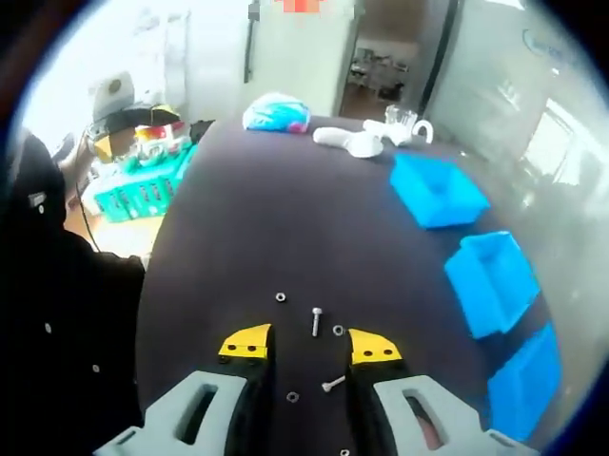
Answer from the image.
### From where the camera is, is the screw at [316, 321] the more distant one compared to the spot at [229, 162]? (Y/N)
N

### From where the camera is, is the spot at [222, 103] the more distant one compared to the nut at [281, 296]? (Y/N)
Y

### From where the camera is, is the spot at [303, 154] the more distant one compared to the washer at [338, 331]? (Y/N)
Y

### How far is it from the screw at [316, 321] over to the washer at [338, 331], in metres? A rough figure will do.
distance from the screw at [316, 321] to the washer at [338, 331] is roughly 0.02 metres

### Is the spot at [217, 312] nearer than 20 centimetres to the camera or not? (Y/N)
Y

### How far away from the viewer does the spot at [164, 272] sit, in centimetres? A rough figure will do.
The estimated depth of the spot at [164, 272] from the camera is 16 centimetres.

